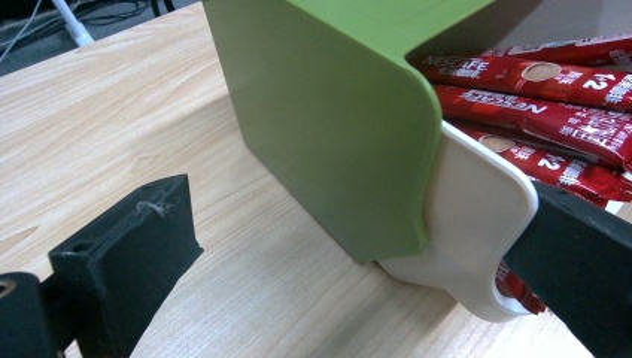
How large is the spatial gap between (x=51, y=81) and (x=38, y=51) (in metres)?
1.638

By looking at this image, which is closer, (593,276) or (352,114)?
(593,276)

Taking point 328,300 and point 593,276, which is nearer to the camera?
point 593,276

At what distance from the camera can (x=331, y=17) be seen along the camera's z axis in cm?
9.6

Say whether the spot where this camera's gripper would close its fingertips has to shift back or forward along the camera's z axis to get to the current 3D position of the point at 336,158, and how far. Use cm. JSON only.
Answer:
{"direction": "forward", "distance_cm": 1.8}

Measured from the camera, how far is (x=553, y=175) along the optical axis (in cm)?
9.9

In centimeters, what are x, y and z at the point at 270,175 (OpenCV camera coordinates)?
(-3.1, -0.3, 22.1)

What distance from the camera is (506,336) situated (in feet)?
0.521

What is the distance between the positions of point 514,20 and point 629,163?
0.100 meters

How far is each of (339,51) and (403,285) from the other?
0.430ft

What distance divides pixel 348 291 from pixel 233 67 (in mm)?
134

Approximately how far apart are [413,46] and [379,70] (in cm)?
1.1

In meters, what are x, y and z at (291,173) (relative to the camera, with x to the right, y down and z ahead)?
(-0.014, -0.003, 0.188)

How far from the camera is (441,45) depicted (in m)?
0.177

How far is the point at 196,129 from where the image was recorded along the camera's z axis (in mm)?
250

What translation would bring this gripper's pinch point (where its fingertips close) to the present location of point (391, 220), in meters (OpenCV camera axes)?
(0.019, 0.008, 0.008)

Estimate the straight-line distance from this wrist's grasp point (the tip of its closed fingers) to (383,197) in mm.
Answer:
16

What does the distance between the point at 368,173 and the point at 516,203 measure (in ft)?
0.177

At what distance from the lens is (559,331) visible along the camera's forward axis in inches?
6.28

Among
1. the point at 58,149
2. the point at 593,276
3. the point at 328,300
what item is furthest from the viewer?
the point at 58,149

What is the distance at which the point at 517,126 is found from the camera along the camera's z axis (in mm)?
115

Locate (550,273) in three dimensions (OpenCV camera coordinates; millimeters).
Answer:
(50, 20, 68)

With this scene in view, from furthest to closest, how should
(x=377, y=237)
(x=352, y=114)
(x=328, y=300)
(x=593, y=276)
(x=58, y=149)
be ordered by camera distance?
(x=58, y=149) → (x=328, y=300) → (x=377, y=237) → (x=352, y=114) → (x=593, y=276)

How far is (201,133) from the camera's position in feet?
0.811

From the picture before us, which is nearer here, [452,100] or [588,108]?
[588,108]

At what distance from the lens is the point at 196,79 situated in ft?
0.941

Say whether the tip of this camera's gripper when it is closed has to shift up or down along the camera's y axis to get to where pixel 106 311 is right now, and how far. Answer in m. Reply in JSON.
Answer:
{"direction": "down", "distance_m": 0.017}
